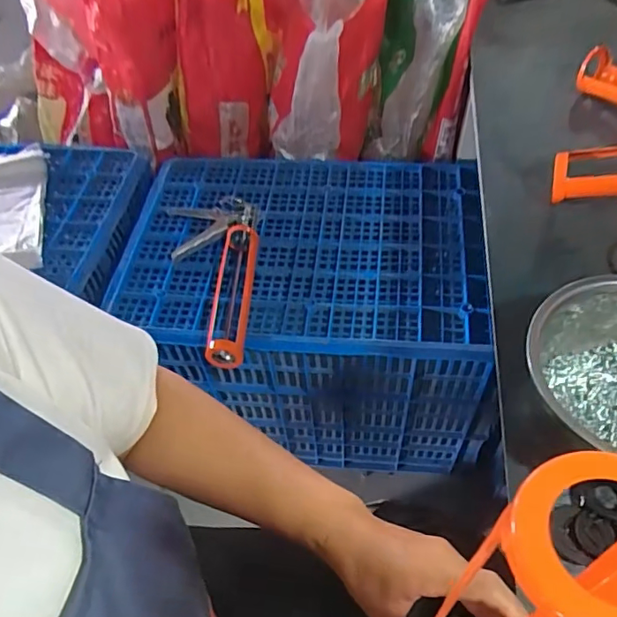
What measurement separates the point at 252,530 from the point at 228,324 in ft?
1.18

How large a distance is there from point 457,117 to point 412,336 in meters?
0.44

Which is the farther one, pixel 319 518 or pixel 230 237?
pixel 230 237

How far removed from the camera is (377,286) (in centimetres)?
84.0

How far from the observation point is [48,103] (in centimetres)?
124.8

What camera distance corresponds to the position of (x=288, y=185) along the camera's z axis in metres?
1.04

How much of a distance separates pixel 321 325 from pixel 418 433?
293mm

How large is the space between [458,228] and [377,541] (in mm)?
693

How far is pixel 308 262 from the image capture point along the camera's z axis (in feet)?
2.95

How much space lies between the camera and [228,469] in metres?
0.37

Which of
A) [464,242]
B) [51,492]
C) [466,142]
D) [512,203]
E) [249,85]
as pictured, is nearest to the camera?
[51,492]

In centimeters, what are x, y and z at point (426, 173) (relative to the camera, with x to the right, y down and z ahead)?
(22.7, -23.8, 103.5)

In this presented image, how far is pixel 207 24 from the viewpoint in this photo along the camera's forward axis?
1055 mm

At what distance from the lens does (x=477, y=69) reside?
36.86 inches

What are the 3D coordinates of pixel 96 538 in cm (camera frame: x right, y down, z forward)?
(-10.3, 11.3, 23.6)

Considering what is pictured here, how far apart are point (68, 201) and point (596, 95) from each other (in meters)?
0.91

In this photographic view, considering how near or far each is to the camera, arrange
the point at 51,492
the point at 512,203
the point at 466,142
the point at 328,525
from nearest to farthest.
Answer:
1. the point at 51,492
2. the point at 328,525
3. the point at 512,203
4. the point at 466,142

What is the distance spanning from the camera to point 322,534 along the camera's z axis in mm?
336

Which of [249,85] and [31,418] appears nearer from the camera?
[31,418]

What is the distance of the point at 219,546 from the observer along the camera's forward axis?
522 mm

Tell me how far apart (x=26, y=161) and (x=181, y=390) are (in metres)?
0.91

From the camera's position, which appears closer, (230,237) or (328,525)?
(328,525)

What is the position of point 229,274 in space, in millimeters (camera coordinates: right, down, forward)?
(-126, -43, 879)
